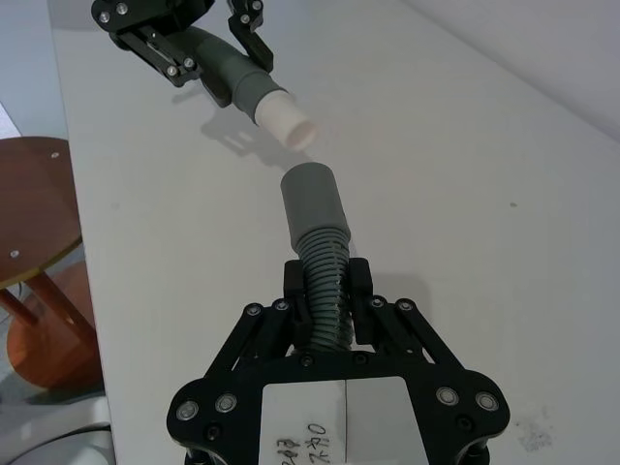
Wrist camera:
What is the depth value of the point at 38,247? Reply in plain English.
The point at 38,247 has a depth from the camera of 61.2 centimetres.

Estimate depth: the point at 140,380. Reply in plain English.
The point at 140,380 lies at roughly 23.0 centimetres from the camera.

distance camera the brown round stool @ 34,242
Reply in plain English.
The brown round stool @ 34,242 lies at roughly 61.8 centimetres from the camera.

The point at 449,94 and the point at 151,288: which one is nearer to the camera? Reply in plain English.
Comparing how far the point at 449,94 and the point at 151,288 are from the camera, the nearer is the point at 151,288.

